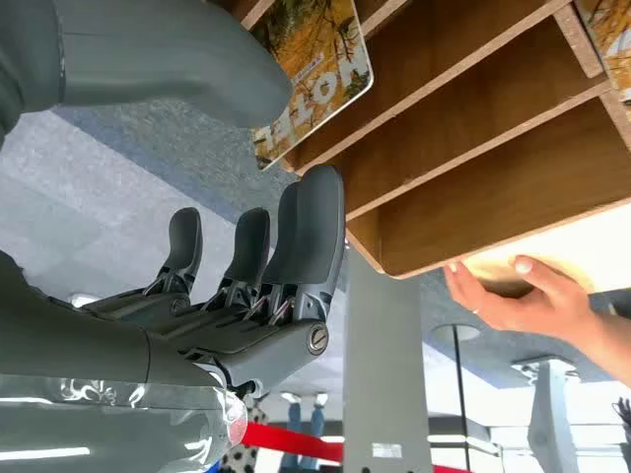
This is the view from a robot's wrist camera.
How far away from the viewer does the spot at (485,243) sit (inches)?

5.6

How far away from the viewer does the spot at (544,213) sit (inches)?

5.2

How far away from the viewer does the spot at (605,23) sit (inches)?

4.3

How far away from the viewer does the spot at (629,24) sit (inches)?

4.2

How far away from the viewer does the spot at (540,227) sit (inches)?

5.2

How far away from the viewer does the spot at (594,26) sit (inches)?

4.4

